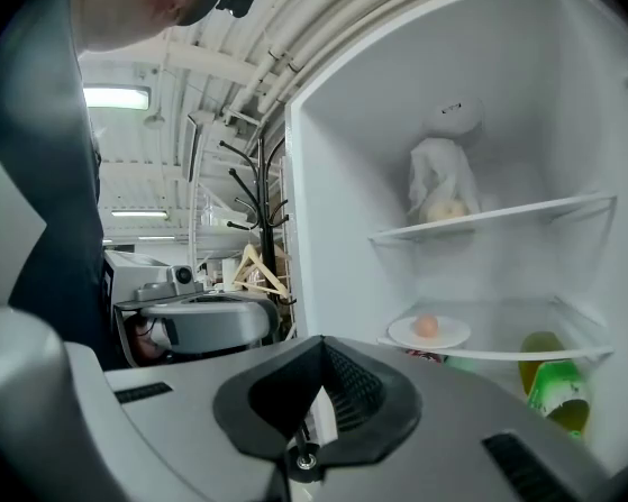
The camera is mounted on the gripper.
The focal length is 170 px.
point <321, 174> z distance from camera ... 25.3 centimetres
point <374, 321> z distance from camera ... 29.0 centimetres
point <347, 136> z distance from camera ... 29.4 centimetres
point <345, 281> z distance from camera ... 25.4 centimetres
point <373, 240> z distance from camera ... 31.9 centimetres
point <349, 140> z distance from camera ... 30.3 centimetres
